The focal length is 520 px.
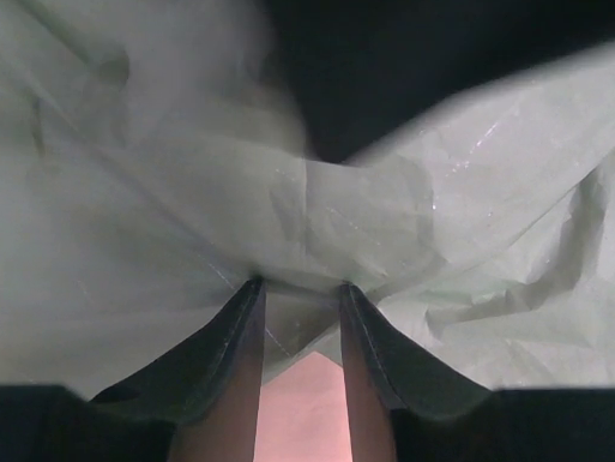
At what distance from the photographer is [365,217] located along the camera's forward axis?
0.460ft

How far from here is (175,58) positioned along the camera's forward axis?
13.0 cm

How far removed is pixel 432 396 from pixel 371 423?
0.011m

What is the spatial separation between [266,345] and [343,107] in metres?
0.095

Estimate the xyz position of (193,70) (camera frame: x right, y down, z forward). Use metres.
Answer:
(-0.029, -0.041, 0.131)

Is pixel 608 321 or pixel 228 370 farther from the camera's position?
pixel 608 321

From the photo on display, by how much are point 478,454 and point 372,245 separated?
10.4 cm

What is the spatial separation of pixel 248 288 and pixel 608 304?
10.6 centimetres

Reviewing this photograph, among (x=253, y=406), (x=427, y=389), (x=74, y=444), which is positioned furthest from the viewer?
(x=253, y=406)

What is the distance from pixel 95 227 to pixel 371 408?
0.316 feet

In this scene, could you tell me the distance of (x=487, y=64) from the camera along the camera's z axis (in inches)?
2.67

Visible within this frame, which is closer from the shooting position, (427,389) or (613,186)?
(427,389)

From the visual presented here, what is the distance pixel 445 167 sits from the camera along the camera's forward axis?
0.135 meters

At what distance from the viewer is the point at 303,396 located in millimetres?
161

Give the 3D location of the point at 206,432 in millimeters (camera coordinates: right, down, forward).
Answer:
(-12, 25, 63)

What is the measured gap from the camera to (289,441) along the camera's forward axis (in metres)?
0.165

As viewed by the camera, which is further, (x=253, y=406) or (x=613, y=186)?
(x=613, y=186)

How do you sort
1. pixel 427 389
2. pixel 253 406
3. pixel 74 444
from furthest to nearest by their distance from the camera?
pixel 253 406 → pixel 427 389 → pixel 74 444

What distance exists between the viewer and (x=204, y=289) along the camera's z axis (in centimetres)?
14.8

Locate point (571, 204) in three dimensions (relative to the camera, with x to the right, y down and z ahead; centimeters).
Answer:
(7.5, -0.8, 14.5)

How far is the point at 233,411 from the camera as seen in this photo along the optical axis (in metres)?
0.083

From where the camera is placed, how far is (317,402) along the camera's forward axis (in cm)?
16.1

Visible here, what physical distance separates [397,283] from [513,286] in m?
0.036
